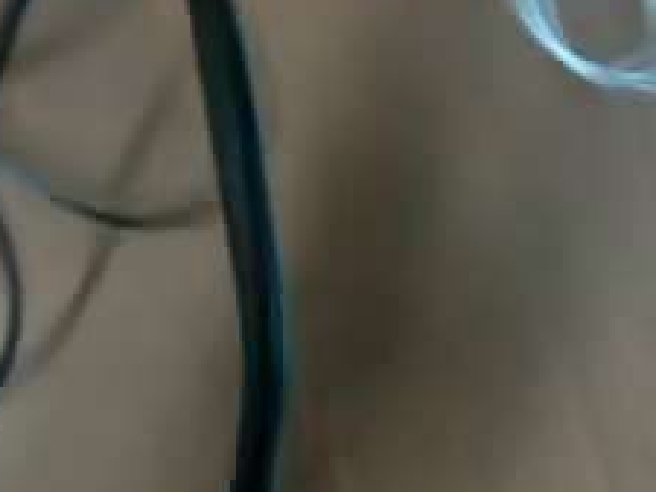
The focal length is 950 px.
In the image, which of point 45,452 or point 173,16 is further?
point 173,16

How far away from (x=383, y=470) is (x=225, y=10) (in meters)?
0.212

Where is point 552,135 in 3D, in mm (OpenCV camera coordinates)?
(110, -55, 482)

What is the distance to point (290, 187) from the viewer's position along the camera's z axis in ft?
1.357

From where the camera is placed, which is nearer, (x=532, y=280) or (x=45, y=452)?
(x=45, y=452)

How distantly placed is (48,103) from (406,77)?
0.168 metres

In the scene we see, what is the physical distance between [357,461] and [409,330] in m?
0.064

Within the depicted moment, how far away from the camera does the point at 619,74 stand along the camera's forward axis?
0.506m

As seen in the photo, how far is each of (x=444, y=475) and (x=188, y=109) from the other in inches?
7.87

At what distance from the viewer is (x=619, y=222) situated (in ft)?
1.624

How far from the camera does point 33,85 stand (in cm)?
36.7

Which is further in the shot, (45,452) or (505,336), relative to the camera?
(505,336)

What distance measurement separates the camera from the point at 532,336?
0.463m

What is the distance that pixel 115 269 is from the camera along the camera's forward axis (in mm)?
374

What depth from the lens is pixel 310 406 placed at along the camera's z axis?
40.7 cm

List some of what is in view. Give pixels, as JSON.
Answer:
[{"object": "black cable", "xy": [234, 173]}]

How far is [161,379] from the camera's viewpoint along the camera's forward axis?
1.241 ft

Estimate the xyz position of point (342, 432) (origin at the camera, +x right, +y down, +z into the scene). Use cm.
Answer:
(0.5, 8.1, 41.3)
